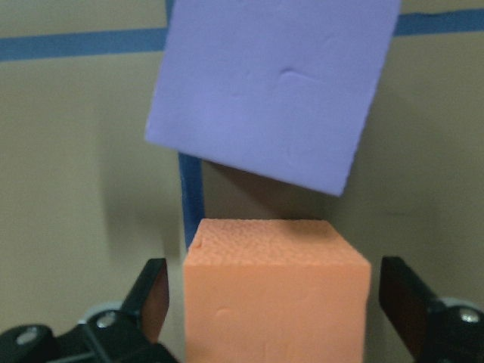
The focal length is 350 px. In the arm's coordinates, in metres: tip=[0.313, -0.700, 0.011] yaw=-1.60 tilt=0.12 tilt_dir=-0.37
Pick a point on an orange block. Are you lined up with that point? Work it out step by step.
Orange block: pixel (276, 289)
Going straight down, the gripper lands at: (273, 266)
Gap right in the image ≈ -0.002 m
Gap up in the image ≈ 0.009 m (measured in the arm's xy plane; from this camera angle, the point appears below the landing spot)
Image right, in the arm's axes = (cos(yaw), sin(yaw)) = (cos(-1.60), sin(-1.60)) = (-0.029, -1.000)
Image up, in the arm's axes = (-sin(yaw), cos(yaw)) = (1.000, -0.029)
Move = gap right * image right + gap up * image up = -0.002 * (-0.029, -1.000) + 0.009 * (1.000, -0.029) = (0.009, 0.002) m
Goal = tip + move = (0.313, -0.700) + (0.009, 0.002) = (0.322, -0.698) m
Length of the move = sqrt(0.009^2 + 0.002^2) = 0.009 m
Lined up (within 0.02 m)? 0.009 < 0.02, so yes
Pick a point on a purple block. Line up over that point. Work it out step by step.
Purple block: pixel (265, 92)
Going straight down, the gripper lands at: (273, 266)
Gap right in the image ≈ -0.006 m
Gap up in the image ≈ 0.068 m
Image right, in the arm's axes = (cos(yaw), sin(yaw)) = (cos(-1.60), sin(-1.60)) = (-0.029, -1.000)
Image up, in the arm's axes = (-sin(yaw), cos(yaw)) = (1.000, -0.029)
Move = gap right * image right + gap up * image up = -0.006 * (-0.029, -1.000) + 0.068 * (1.000, -0.029) = (0.068, 0.004) m
Goal = tip + move = (0.313, -0.700) + (0.068, 0.004) = (0.381, -0.696) m
Length of the move = sqrt(0.068^2 + 0.004^2) = 0.068 m
Lined up before the move (within 0.02 m)? 0.068 >= 0.02, so no
